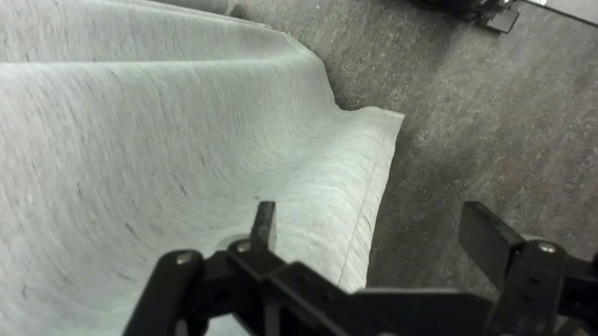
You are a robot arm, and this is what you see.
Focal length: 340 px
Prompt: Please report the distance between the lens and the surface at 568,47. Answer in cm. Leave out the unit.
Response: 128.2

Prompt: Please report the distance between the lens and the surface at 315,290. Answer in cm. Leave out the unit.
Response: 8.8

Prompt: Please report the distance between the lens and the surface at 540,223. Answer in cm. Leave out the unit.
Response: 145.7

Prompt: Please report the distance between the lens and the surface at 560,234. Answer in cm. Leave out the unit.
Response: 144.7

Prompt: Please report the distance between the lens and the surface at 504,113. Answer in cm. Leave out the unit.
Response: 139.7

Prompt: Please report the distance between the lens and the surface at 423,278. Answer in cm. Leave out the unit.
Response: 161.2

